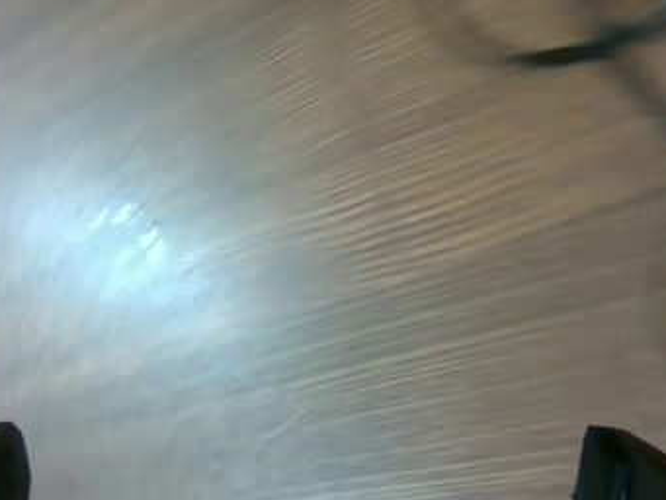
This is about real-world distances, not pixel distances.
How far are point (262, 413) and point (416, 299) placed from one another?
79 millimetres

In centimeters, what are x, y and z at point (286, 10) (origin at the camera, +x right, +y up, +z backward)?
(-1.7, 8.7, -22.5)

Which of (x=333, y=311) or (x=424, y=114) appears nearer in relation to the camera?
(x=424, y=114)

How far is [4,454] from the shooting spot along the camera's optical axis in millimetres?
87

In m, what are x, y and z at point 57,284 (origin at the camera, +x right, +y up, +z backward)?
(-0.123, -0.015, -0.278)

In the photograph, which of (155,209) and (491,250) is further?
(155,209)

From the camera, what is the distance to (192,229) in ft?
0.82

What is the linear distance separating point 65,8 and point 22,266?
11.6cm

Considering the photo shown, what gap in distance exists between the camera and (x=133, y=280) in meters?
0.26

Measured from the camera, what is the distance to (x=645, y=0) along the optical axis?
189 millimetres

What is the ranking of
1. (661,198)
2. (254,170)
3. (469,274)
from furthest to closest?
(254,170), (469,274), (661,198)

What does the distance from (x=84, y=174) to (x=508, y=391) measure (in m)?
0.19

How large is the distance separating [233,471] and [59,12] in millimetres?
204

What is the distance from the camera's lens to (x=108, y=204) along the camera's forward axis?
10.34 inches

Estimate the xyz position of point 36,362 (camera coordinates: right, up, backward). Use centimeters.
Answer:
(-13.7, -5.2, -28.8)

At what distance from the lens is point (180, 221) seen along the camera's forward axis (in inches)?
9.93

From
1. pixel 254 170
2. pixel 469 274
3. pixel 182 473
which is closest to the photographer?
pixel 469 274

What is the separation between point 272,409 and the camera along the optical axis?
0.25 m

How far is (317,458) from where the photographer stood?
24.7 cm

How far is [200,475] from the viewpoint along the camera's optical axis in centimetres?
26.7

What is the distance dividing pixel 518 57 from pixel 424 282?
0.08 meters

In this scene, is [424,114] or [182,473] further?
[182,473]

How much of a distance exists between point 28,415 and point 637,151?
0.28 metres
